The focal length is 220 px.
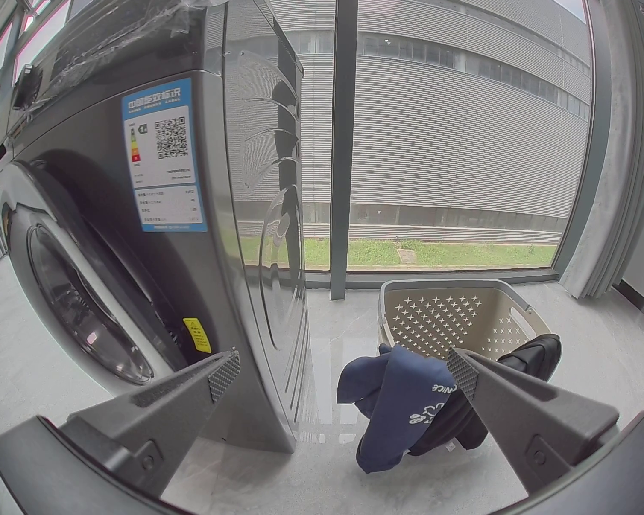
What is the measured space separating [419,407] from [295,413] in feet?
0.993

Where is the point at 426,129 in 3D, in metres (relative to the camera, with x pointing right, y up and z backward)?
(0.431, 0.532, -0.776)

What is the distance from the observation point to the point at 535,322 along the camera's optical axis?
376mm

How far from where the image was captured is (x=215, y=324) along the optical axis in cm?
21.0

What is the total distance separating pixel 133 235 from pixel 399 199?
0.957 metres

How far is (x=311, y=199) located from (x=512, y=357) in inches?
33.58

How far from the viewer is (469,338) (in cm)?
59.4

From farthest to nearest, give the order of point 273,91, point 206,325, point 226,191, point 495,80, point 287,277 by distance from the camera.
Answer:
point 495,80 > point 287,277 > point 273,91 > point 206,325 > point 226,191

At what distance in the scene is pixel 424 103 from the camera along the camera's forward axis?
72.3 cm

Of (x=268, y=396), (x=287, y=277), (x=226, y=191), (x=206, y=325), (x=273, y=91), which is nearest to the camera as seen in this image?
(x=226, y=191)

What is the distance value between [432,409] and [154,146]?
1.564ft

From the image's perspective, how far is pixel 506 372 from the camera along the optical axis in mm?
61

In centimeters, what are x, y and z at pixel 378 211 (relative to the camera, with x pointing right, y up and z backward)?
(25.3, 20.7, -96.9)

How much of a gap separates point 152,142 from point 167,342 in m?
0.173

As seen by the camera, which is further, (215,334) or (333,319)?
(333,319)

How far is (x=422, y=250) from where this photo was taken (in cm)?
105.6

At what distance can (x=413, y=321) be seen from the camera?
58.0 centimetres

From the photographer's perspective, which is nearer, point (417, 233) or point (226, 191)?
point (226, 191)

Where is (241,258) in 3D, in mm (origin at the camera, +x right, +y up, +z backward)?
(-75, -2, -203)

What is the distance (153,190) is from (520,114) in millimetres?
1338

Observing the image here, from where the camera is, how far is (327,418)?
55.1 cm

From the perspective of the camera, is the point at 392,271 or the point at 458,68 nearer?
the point at 458,68

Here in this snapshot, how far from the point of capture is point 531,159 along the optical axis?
773 millimetres
